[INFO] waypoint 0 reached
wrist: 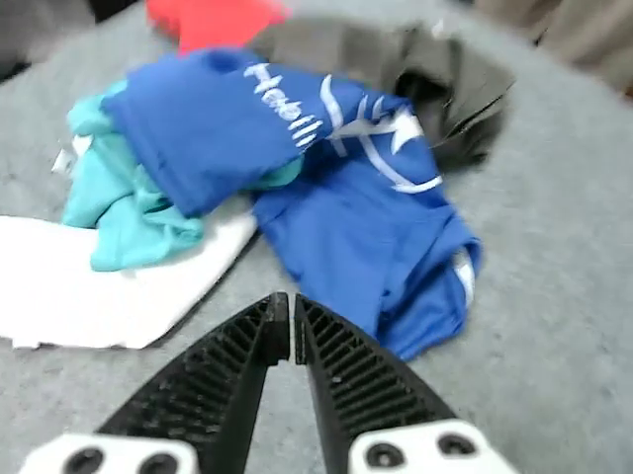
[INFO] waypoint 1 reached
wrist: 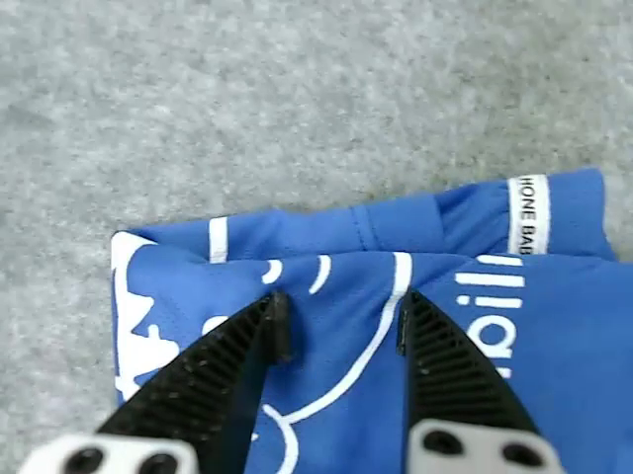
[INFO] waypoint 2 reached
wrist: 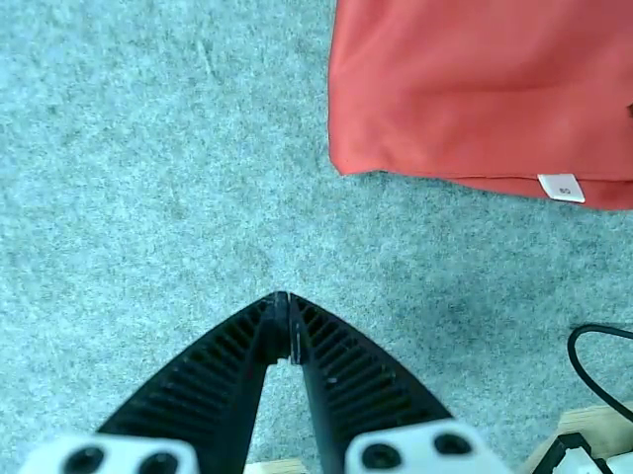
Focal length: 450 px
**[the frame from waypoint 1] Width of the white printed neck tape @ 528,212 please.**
1.2 centimeters

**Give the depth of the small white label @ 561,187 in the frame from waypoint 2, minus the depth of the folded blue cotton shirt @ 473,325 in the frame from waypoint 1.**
8.5 centimeters

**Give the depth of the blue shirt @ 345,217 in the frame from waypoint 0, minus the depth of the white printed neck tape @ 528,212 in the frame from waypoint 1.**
18.0 centimeters

